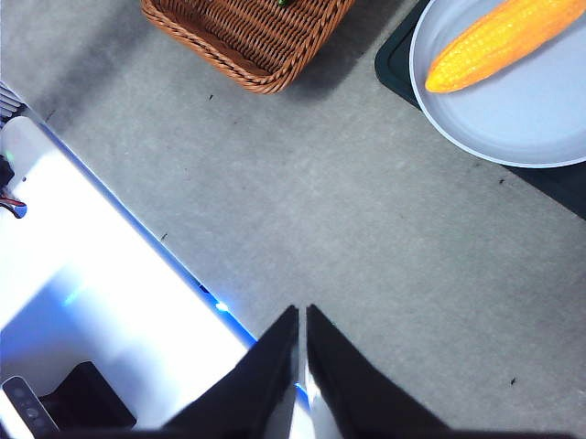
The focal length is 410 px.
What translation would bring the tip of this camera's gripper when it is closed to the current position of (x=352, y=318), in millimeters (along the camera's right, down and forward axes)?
(46, 60, 246)

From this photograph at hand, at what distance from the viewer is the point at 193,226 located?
42.7cm

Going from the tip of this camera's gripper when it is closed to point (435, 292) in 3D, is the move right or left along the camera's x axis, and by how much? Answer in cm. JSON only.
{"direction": "right", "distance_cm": 11.4}

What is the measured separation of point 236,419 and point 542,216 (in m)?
0.347

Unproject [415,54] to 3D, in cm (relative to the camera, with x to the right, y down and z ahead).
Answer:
(9.9, -14.1, 35.7)

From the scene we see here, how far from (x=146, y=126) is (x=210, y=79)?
0.089 m

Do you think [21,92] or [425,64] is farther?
[21,92]

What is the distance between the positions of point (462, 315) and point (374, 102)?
209mm

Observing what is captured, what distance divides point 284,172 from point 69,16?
1.208ft

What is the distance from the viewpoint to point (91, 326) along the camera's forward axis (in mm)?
434

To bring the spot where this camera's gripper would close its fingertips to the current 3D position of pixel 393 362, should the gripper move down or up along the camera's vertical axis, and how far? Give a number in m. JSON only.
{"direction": "down", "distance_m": 0.094}

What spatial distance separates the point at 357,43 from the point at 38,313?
445mm

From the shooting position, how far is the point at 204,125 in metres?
0.443

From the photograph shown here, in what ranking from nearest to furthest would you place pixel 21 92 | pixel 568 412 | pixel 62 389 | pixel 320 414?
pixel 320 414, pixel 568 412, pixel 62 389, pixel 21 92

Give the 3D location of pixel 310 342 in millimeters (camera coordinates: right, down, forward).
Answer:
(2, 29, 96)

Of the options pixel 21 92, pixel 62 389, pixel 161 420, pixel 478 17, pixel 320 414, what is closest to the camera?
pixel 320 414

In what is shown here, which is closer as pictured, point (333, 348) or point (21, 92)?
point (333, 348)

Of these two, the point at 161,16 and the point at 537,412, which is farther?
the point at 161,16

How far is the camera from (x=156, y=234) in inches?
17.20

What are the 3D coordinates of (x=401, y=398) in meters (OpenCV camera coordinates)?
(0.018, 0.032, 0.073)

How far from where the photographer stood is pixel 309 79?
1.373 ft

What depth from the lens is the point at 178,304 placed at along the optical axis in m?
0.416

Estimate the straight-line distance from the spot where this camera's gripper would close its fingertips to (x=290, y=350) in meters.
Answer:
0.031

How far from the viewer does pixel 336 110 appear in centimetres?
40.6

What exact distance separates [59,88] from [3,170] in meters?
0.120

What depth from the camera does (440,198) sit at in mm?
365

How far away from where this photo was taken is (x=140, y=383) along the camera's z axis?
407mm
